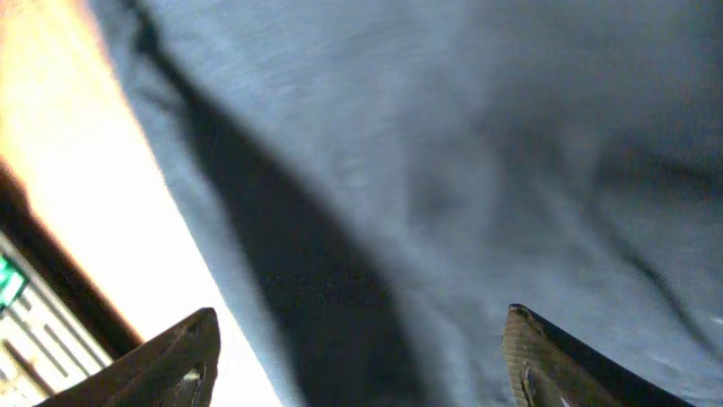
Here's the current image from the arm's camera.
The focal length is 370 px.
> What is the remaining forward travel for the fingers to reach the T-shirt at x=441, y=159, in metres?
0.085 metres.
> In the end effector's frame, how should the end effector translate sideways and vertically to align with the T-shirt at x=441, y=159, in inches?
Right by 1.4 inches; up by 0.8 inches.
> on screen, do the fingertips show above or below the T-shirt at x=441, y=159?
Below.
